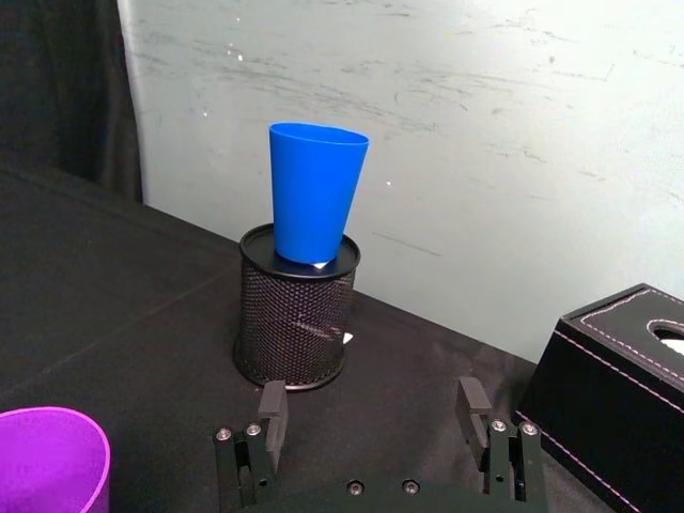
Input: Give your best guess for how wide the blue cup at <316, 160> is.
A. 4.0 in
B. 2.0 in
Output: B. 2.0 in
Input: Length of the blue cup at <316, 160> (longest side)?
A. 0.7 in
B. 1.2 in
C. 2.2 in
D. 3.7 in
Output: D. 3.7 in
Input: camera to the purple cup at <53, 448> distance pls
A. 6.8 in
B. 9.9 in
Output: A. 6.8 in
